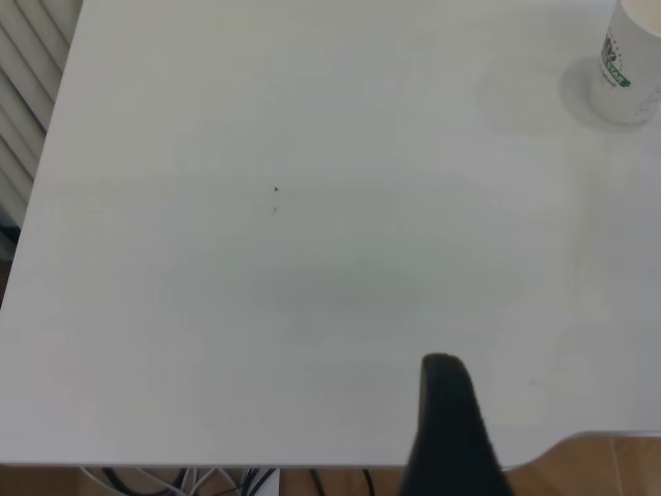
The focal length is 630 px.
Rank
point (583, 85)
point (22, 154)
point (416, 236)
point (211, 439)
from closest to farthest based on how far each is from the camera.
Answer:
point (211, 439)
point (416, 236)
point (583, 85)
point (22, 154)

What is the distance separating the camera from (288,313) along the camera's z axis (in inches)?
19.15

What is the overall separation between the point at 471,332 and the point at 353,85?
0.255m

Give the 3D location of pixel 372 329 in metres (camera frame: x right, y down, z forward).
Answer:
(0.027, 0.056, 0.482)

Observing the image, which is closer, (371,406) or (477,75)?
(371,406)

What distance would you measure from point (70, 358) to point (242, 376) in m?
0.127

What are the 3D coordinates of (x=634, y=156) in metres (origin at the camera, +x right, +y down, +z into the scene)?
(0.257, -0.086, 0.552)

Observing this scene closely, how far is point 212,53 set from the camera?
0.603m

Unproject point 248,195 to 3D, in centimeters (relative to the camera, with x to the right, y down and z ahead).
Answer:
(-7.5, -5.0, 53.3)

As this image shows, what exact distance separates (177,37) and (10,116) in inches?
10.00

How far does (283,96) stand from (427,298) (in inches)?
9.13

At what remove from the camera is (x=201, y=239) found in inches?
20.22

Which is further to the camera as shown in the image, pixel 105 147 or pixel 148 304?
pixel 105 147

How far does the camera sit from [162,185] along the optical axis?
536 millimetres

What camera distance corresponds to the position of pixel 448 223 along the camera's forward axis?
1.713 ft

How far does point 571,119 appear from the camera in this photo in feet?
1.870

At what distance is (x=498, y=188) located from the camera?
53.8cm

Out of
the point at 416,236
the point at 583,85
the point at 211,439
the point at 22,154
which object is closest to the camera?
the point at 211,439

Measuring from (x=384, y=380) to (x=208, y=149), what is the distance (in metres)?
0.253

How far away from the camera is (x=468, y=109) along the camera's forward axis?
1.886 feet

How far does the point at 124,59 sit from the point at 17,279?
9.13 inches

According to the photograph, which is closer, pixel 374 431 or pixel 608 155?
pixel 374 431

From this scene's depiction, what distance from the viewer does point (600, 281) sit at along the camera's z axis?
1.640 feet
